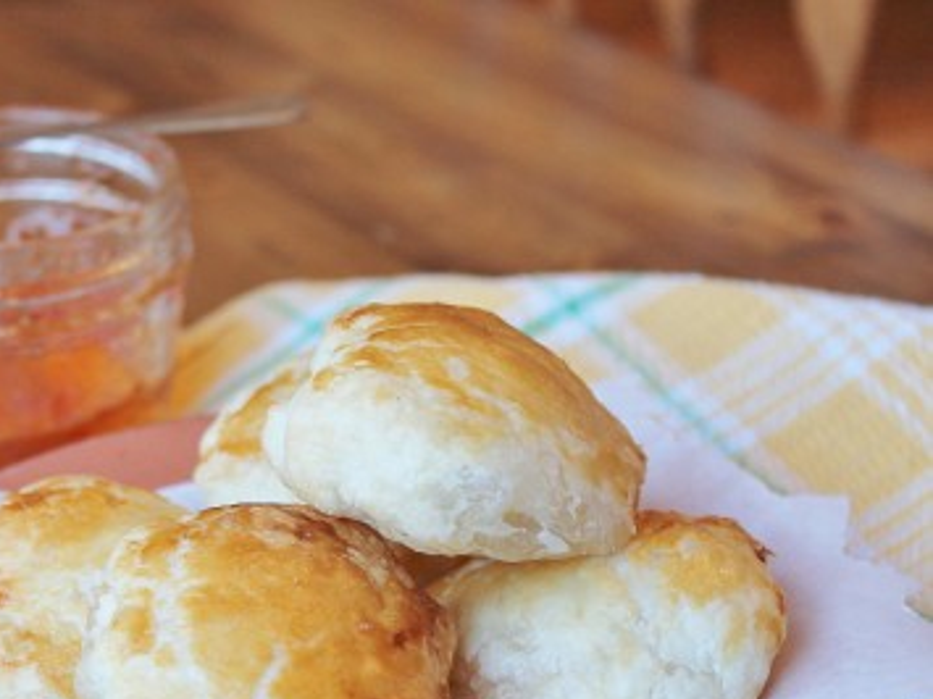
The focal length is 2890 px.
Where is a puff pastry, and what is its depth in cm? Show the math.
Location: (455, 437)
Edges: (295, 390), (637, 492)
Size in pixels = √((637 - 295)² + (492 - 390)²) = 357 px
Actual size ≈ 5.4 cm
Depth = focal length · actual size / size in pixels = 2890 · 5.4 / 357 = 43.7 cm
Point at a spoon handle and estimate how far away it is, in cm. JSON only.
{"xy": [135, 122], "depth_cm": 59.2}
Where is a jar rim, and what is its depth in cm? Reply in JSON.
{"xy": [32, 243], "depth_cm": 55.7}
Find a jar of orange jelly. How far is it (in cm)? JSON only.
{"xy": [11, 293], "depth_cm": 56.0}
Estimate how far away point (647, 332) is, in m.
0.597
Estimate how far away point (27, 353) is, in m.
0.567
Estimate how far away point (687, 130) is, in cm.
69.8
